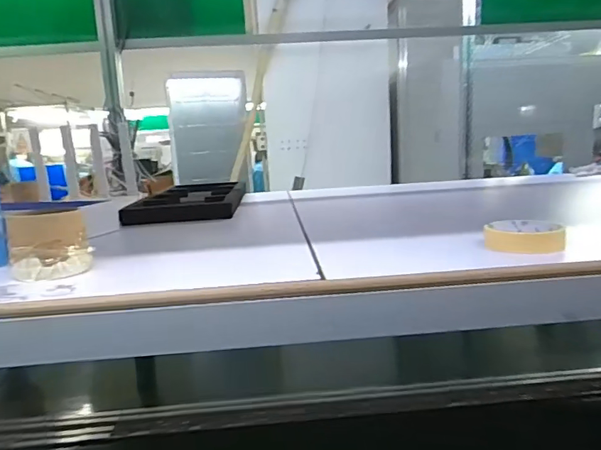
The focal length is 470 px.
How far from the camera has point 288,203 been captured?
108.8cm

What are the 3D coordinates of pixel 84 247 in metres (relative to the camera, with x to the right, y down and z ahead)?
(-0.263, 0.027, 0.570)

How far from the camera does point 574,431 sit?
125.2cm

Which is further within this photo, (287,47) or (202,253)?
(287,47)

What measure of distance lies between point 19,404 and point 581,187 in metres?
1.992

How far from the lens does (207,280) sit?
848 mm

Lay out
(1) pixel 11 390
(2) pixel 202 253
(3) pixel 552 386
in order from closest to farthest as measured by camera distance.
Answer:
(2) pixel 202 253 → (3) pixel 552 386 → (1) pixel 11 390

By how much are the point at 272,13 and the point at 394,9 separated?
657 mm

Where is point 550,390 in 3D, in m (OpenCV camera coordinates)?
(0.587, 0.390, 1.105)

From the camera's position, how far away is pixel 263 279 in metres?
0.830

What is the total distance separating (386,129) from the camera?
9.072 ft

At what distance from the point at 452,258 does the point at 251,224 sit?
25.92 inches

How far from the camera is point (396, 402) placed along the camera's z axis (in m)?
1.008

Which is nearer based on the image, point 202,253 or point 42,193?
point 202,253

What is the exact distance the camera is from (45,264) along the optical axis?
53.1 cm

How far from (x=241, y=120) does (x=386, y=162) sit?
917mm

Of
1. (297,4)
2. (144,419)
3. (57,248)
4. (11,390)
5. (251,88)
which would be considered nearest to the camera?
(57,248)

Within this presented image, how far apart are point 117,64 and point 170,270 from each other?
28.31 inches

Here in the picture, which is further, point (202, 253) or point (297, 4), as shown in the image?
point (297, 4)

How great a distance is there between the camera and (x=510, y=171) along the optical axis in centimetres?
263.5

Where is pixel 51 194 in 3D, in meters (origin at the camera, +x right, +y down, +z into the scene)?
(-0.583, -0.071, 1.100)

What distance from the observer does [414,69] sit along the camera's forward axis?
2.473 metres

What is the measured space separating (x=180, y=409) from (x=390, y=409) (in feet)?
1.522
